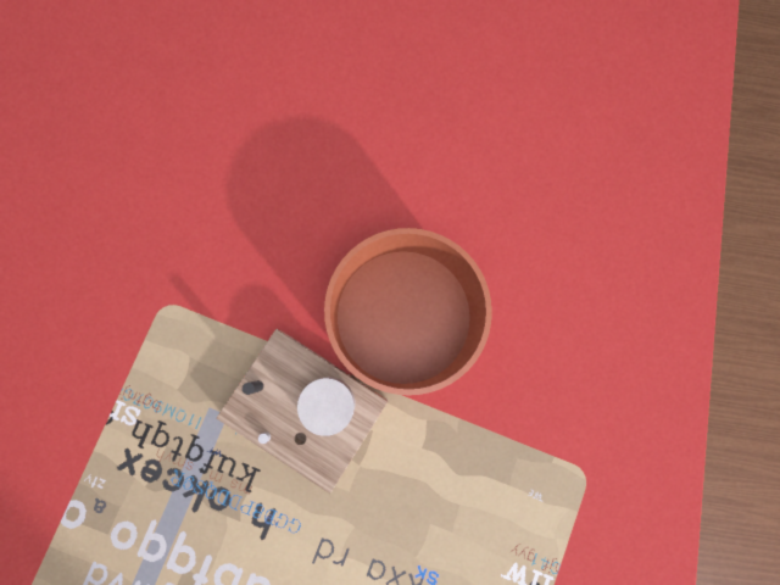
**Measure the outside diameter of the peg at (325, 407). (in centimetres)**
Approximately 4 cm.

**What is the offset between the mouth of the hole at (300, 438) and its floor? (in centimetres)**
Approximately 2 cm.

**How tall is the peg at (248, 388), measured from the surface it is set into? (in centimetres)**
Approximately 3 cm.

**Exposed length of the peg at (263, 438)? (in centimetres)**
Approximately 1 cm.

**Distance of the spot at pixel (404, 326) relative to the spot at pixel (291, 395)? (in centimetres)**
Approximately 11 cm.

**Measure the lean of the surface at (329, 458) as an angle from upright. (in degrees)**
Approximately 90 deg.

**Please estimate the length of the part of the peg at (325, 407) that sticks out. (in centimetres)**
Approximately 3 cm.

